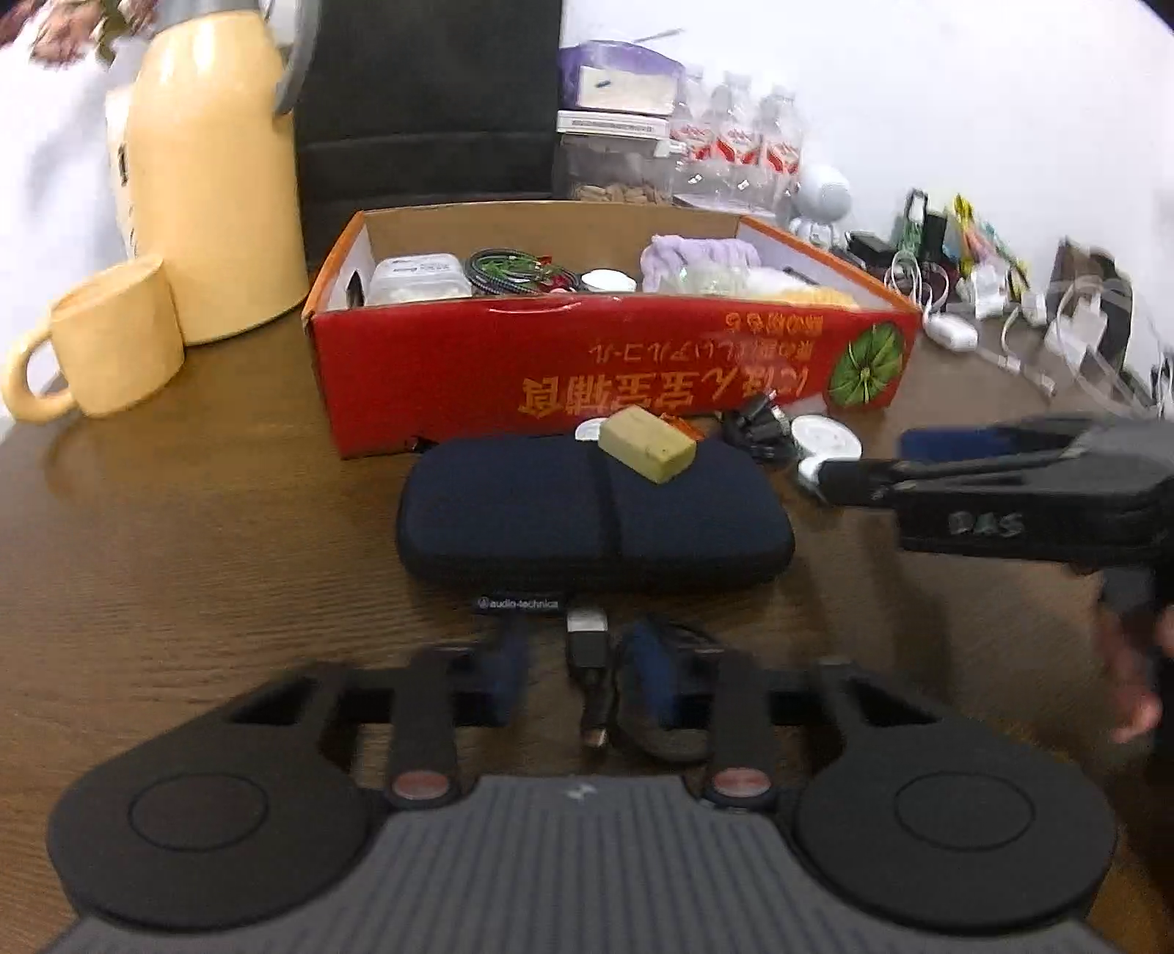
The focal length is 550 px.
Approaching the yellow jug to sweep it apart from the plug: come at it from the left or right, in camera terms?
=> right
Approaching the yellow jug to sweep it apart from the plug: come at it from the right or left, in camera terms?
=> right
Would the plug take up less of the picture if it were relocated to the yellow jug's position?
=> yes
